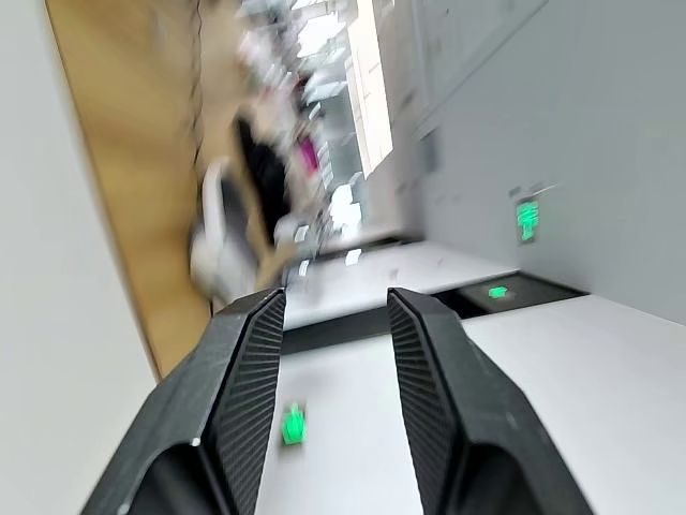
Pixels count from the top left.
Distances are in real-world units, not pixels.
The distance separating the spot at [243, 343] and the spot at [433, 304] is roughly 4.5 cm.
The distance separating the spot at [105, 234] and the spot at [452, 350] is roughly 44.3 cm.
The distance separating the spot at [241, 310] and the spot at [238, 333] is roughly 0.8 cm.
